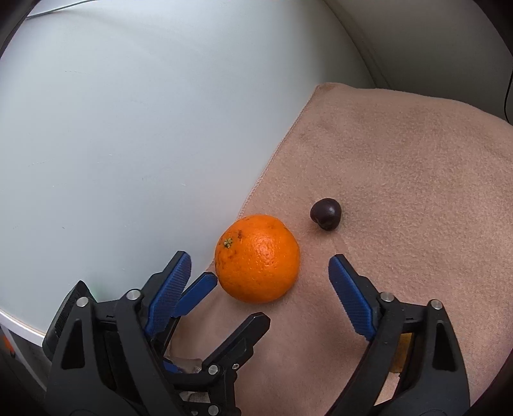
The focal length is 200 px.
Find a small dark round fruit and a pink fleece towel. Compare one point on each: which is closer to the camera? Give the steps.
Small dark round fruit: at (326, 211), depth ~ 13.7 cm
Pink fleece towel: at (419, 172), depth ~ 10.5 cm
Depths: 10.5 < 13.7
Closer to the camera: pink fleece towel
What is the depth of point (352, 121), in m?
0.162
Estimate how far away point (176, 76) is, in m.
0.131
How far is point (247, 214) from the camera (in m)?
0.211
